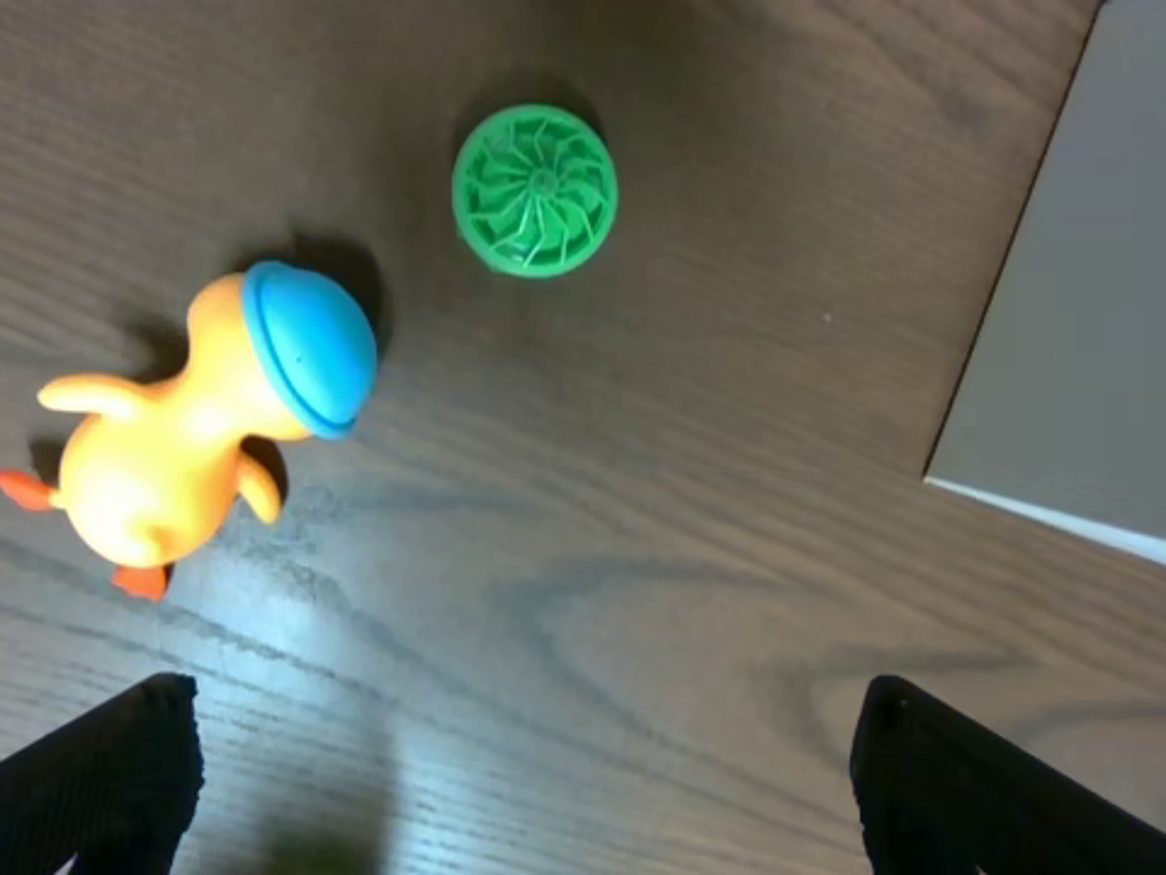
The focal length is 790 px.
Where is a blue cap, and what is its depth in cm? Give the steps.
Position in the image: (307, 324)
Endpoints: (273, 261), (354, 422)
Size in the image = √((354 − 273)² + (422 − 261)²) = 180 px
Physical size ≈ 5.0 cm
Depth = focal length × physical size / size in the image = 790 × 5.0 / 180 = 21.9 cm
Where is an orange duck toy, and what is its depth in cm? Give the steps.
Position in the image: (275, 380)
Endpoints: (68, 515), (364, 314)
Size in the image = √((364 − 68)² + (515 − 314)²) = 358 px
Physical size ≈ 10.0 cm
Depth = focal length × physical size / size in the image = 790 × 10.0 / 358 = 22.1 cm
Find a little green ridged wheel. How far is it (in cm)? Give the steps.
Position in the image: (535, 181)
Endpoints: (535, 105), (535, 275)
Size in the image = 275 − 105 = 170 px
Physical size ≈ 5.1 cm
Depth = focal length × physical size / size in the image = 790 × 5.1 / 170 = 23.7 cm
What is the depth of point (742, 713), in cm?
30.2
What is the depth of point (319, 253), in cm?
25.8
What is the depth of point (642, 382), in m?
0.28
